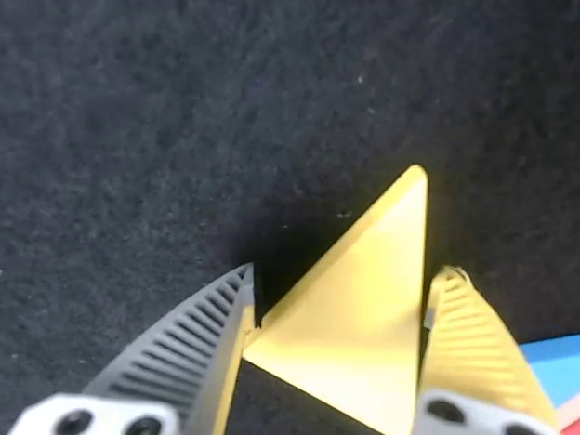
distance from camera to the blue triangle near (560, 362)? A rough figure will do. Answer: approximately 12 centimeters
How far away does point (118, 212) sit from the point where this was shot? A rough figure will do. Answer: approximately 10 centimeters
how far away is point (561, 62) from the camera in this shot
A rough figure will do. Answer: approximately 8 centimeters
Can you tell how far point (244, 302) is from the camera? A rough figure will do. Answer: approximately 10 centimeters
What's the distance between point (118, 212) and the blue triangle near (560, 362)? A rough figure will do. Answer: approximately 13 centimeters
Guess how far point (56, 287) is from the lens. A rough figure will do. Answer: approximately 11 centimeters
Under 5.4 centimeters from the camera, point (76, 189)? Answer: no
